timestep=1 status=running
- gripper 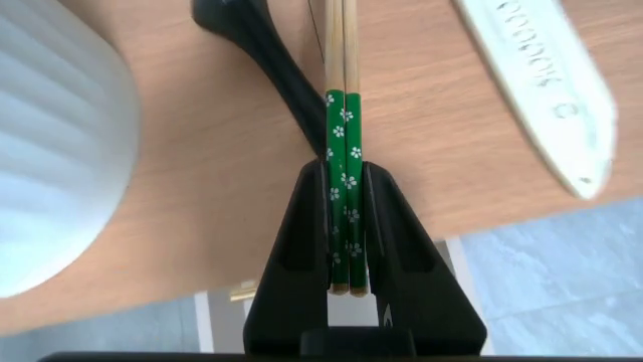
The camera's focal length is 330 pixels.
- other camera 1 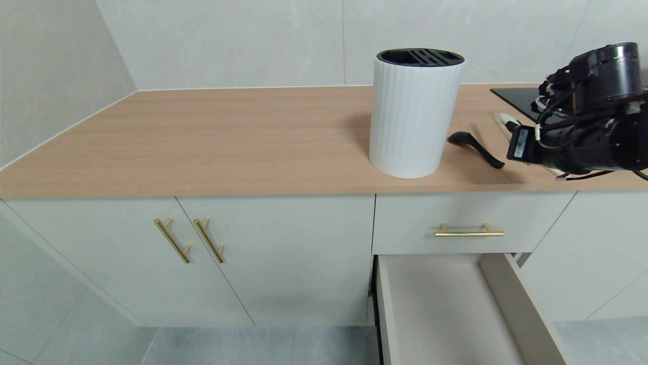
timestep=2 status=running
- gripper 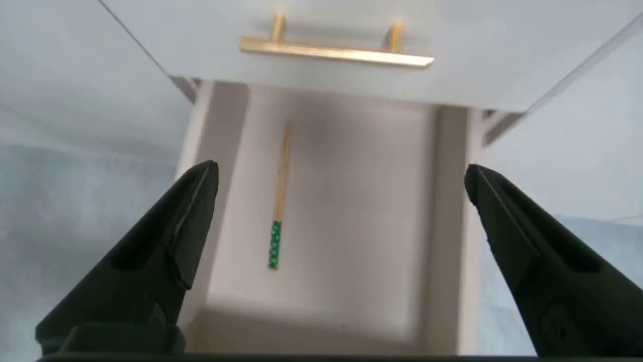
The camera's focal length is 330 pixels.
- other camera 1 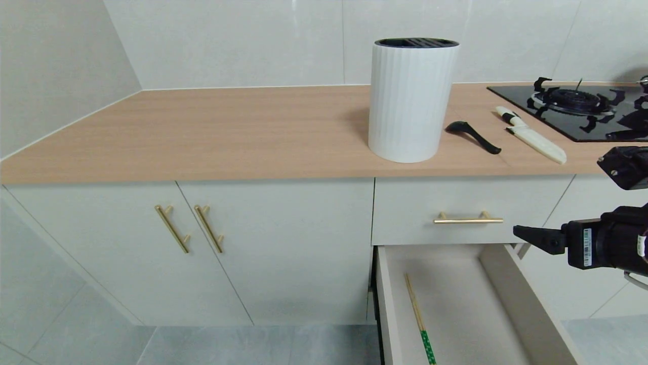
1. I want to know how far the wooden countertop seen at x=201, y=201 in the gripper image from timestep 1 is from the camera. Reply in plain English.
The wooden countertop seen at x=201, y=201 in the gripper image from timestep 1 sits 8.0 inches from the camera.
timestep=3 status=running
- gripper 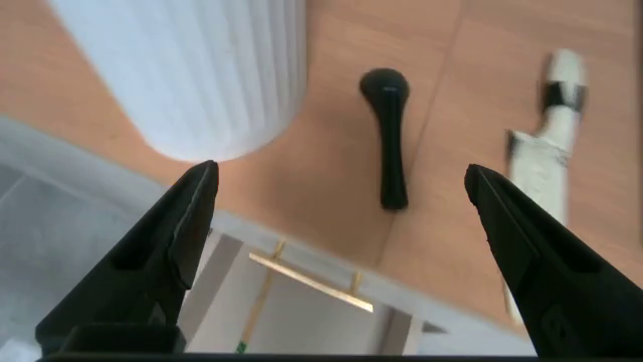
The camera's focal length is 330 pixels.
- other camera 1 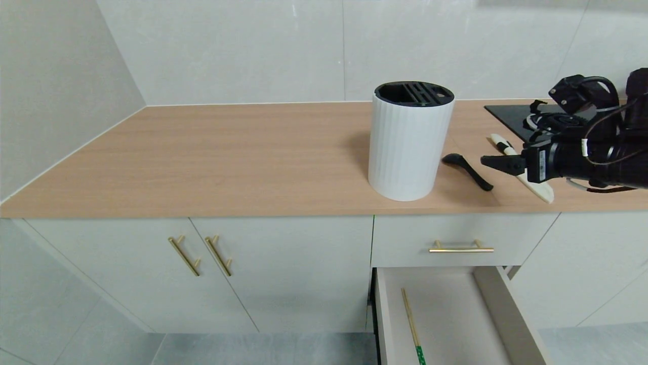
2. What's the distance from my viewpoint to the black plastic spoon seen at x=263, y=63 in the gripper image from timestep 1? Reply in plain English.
The black plastic spoon seen at x=263, y=63 in the gripper image from timestep 1 has a depth from the camera of 8.3 inches.
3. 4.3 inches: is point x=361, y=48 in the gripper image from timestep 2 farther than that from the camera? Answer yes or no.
Yes
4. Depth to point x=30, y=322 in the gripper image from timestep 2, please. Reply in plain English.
Point x=30, y=322 in the gripper image from timestep 2 sits 34.0 inches from the camera.
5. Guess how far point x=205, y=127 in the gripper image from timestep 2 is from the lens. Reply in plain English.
The picture puts point x=205, y=127 in the gripper image from timestep 2 at a depth of 15.6 inches.
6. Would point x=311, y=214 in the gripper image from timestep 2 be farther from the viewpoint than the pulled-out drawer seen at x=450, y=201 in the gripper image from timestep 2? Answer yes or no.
Yes
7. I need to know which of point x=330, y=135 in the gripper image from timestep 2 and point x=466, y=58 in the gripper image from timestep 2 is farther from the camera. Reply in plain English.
Between point x=330, y=135 in the gripper image from timestep 2 and point x=466, y=58 in the gripper image from timestep 2, the one lying at greater depth is point x=330, y=135 in the gripper image from timestep 2.
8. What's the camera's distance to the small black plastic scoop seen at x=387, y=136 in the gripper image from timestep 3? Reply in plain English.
By my estimate, the small black plastic scoop seen at x=387, y=136 in the gripper image from timestep 3 is 11.4 inches from the camera.
